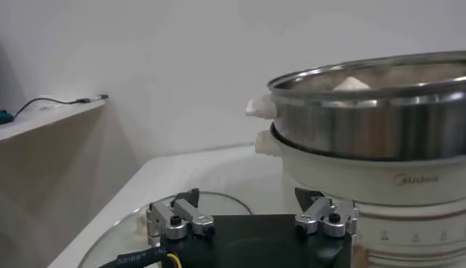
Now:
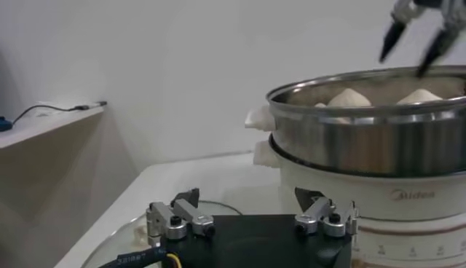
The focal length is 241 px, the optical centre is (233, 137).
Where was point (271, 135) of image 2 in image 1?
[273, 124]
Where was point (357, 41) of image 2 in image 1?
[360, 31]
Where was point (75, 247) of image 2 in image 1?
[78, 238]
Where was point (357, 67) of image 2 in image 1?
[359, 57]
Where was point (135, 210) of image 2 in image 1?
[137, 201]
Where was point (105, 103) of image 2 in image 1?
[107, 96]
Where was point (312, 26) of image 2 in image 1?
[313, 16]
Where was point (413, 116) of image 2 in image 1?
[417, 98]
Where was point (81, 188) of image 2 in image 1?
[83, 182]
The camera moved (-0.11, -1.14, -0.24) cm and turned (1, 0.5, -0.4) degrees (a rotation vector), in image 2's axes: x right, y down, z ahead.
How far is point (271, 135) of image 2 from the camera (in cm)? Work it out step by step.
In image 1: (273, 124)
Lens distortion: small
With the camera's turn undone = (273, 124) rotated by (-1, -0.5, 0.4) degrees = (271, 129)
Parallax in y = 129 - 135 = -6 px, too small to triangulate
Depth by eye ~ 39.8 cm
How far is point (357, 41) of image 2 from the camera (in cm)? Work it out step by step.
In image 1: (360, 31)
Lens distortion: small
With the camera's turn undone = (360, 31) rotated by (-1, -0.5, 0.4) degrees = (357, 37)
Parallax in y = 37 - 41 = -4 px, too small to triangulate
Depth by eye ~ 63.1 cm
